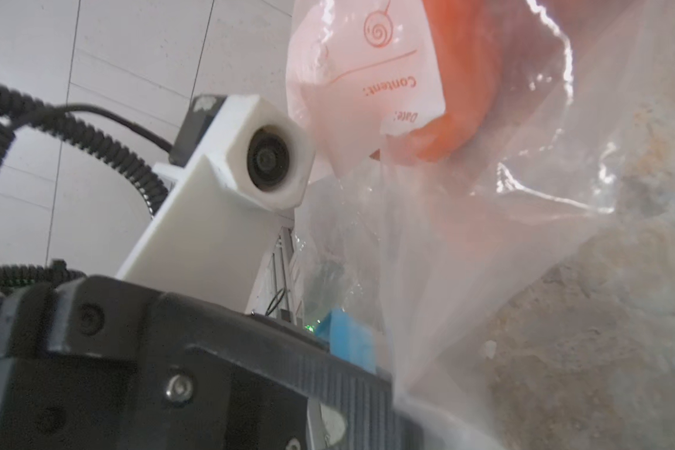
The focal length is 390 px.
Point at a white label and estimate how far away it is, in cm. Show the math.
Location: (365, 74)
Edge pixels: (302, 100), (431, 37)
Size in the image = √((431 - 302)² + (100 - 37)²) = 144 px
Real size ≈ 5.5 cm
Depth = focal length × real size / size in the image = 390 × 5.5 / 144 = 14.9 cm
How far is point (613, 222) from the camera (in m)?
0.111
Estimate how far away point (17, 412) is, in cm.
10.2
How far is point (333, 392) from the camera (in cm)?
9.5
